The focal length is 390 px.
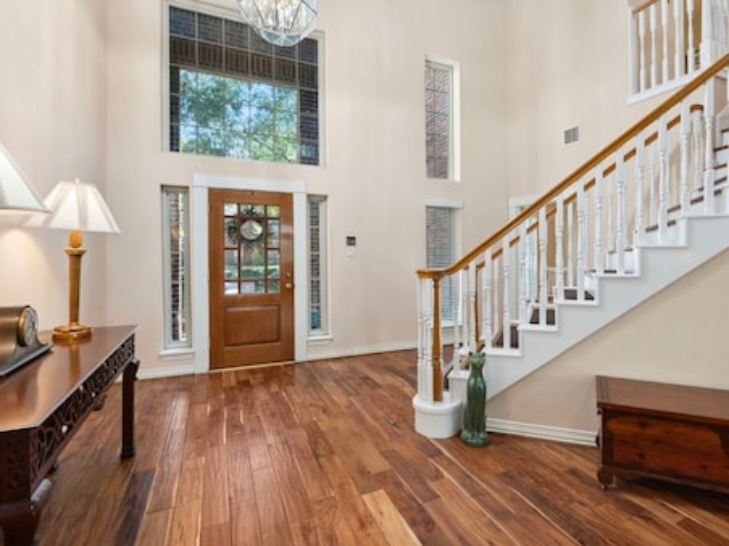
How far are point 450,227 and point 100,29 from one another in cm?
411

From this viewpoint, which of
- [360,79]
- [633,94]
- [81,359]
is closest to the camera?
[81,359]

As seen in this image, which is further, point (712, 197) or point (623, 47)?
point (623, 47)

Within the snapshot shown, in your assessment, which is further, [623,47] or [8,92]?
[623,47]

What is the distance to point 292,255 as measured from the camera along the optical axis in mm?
4520

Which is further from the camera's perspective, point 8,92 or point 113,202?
point 113,202

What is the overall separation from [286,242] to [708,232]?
3.80 m

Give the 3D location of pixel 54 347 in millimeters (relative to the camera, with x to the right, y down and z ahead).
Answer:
(-1424, 337, 2116)

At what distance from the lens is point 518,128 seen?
16.6 feet

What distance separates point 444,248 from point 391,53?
8.48 feet

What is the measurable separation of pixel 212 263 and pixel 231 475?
8.00 ft

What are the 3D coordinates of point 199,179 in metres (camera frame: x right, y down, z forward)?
(-1.60, -0.96, 4.17)

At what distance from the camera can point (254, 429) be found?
2.92 metres

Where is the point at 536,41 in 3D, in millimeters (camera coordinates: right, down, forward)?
(2301, -3096, 4686)

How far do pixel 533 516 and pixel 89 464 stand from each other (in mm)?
2446

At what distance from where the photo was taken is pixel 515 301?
13.4ft

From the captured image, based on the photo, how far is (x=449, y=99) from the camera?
5144 mm

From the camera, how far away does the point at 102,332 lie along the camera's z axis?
2492 millimetres

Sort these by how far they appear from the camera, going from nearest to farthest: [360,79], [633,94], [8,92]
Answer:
[8,92] → [633,94] → [360,79]

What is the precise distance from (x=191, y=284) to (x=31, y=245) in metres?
1.75

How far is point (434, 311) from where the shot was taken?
2547mm

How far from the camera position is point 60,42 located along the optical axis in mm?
2932

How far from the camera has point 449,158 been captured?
17.0 feet
